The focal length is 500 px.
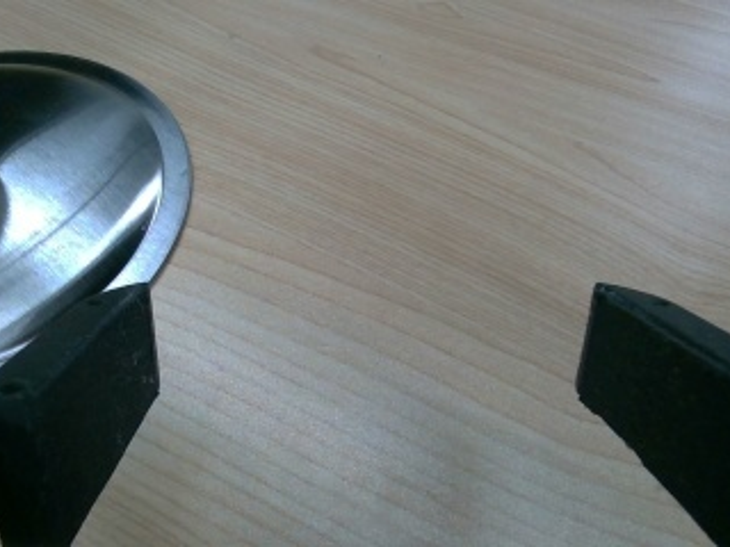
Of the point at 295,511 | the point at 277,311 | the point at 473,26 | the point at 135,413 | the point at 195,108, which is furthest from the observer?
the point at 473,26

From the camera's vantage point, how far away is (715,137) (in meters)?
0.21

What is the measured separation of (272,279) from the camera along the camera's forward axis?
6.02 inches

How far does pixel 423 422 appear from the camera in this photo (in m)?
0.14

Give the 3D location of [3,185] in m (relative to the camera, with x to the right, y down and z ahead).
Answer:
(-0.118, -0.029, 0.152)

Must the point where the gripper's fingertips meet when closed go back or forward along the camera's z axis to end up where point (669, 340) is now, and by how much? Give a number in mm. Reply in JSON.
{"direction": "back", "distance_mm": 36}

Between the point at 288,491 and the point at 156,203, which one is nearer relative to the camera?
the point at 288,491

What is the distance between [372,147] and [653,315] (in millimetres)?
125

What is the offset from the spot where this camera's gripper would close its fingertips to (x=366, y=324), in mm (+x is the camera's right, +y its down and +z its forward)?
(0, 9, 36)

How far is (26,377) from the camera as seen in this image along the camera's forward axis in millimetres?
59

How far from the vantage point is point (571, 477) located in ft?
0.44

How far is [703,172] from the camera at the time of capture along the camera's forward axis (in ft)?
0.65

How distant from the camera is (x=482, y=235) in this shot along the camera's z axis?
17.0cm

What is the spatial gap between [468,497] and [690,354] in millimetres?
74

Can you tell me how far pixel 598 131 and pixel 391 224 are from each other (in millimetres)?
99

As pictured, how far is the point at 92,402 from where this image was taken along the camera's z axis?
68 mm

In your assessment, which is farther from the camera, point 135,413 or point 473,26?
point 473,26

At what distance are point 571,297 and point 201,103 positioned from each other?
0.15 m

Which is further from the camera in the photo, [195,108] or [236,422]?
[195,108]

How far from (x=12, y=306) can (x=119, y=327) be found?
3.34 inches

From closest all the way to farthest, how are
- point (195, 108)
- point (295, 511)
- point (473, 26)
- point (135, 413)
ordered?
1. point (135, 413)
2. point (295, 511)
3. point (195, 108)
4. point (473, 26)

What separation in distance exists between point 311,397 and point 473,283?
63mm

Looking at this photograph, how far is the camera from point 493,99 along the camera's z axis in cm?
20.7

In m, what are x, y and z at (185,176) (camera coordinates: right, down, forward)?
(-0.062, -0.033, 0.166)

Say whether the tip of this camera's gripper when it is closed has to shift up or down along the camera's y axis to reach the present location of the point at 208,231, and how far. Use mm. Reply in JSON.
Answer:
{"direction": "up", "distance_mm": 20}

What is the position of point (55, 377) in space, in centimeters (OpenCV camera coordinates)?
(-3.9, 1.3, 6.0)

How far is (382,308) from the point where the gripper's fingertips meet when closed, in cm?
4.0
